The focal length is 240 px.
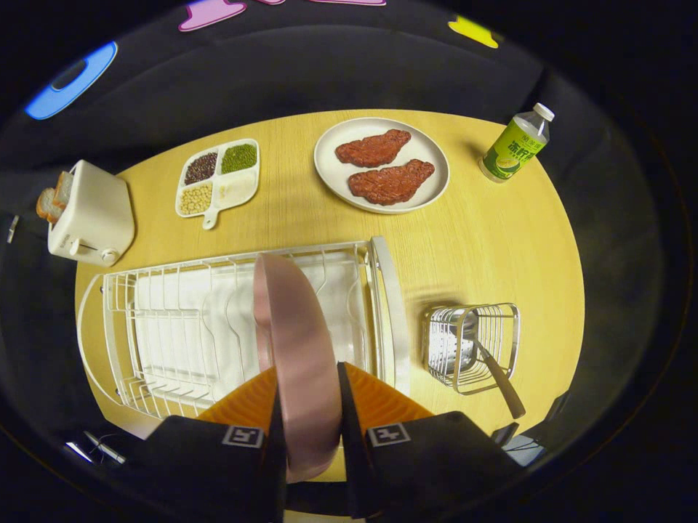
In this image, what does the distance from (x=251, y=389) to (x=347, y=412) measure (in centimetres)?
5.0

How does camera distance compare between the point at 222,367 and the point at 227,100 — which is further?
the point at 227,100

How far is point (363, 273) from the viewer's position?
294 mm

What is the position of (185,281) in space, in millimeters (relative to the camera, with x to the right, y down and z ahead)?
(-229, 31, 280)

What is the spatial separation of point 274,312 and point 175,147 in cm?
53.1

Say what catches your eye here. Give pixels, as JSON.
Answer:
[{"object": "spoon", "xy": [499, 378]}, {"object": "green bottle", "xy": [515, 146]}, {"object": "pink plate", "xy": [295, 341]}, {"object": "small wire basket", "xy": [469, 350]}, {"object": "white wire dish rack", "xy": [178, 327]}]

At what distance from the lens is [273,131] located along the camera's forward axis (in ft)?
1.199

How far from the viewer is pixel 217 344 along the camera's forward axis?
262 millimetres

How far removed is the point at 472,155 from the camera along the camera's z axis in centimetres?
35.9

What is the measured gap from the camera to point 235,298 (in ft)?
0.903

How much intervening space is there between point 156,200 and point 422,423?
51.1cm

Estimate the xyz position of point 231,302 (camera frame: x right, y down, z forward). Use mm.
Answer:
(-149, 60, 274)

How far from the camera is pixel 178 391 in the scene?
241 millimetres

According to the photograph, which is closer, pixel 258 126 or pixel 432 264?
pixel 432 264

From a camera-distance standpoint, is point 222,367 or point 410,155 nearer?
point 222,367

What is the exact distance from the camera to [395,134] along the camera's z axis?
1.127ft

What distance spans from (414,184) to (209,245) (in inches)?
12.42

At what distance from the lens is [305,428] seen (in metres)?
0.068
